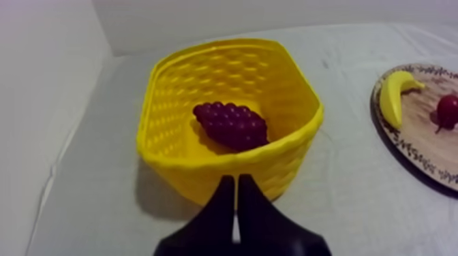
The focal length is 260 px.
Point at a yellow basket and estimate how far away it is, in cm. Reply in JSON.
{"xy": [287, 152], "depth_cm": 23.0}
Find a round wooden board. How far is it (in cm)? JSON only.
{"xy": [436, 152], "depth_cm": 30.3}
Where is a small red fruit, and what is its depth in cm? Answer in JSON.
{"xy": [448, 109], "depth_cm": 31.2}
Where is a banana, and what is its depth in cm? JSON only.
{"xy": [394, 94], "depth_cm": 34.2}
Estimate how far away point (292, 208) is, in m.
0.299
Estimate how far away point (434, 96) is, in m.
0.386
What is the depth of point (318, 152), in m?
0.352
